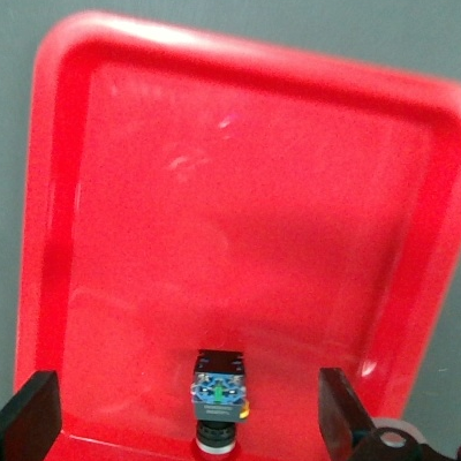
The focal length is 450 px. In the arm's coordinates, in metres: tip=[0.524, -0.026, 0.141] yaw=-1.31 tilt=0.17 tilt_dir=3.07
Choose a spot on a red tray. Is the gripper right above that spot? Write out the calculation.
Red tray: pixel (267, 202)
Spot straight below the gripper: (216, 265)
Offset right in the image ~ 0.035 m
Offset up in the image ~ 0.046 m
Image right, in the arm's axes = (cos(yaw), sin(yaw)) = (cos(-1.31), sin(-1.31)) = (0.258, -0.966)
Image up, in the arm's axes = (-sin(yaw), cos(yaw)) = (0.966, 0.258)
Move = offset right * image right + offset up * image up = 0.035 * (0.258, -0.966) + 0.046 * (0.966, 0.258) = (0.053, -0.022) m
New position = tip + move = (0.524, -0.026) + (0.053, -0.022) = (0.577, -0.048) m
Distance to move = sqrt(0.053**2 + (-0.022)**2) = 0.057 m
Lined up (within 0.02 m)? 0.057 >= 0.02, so no
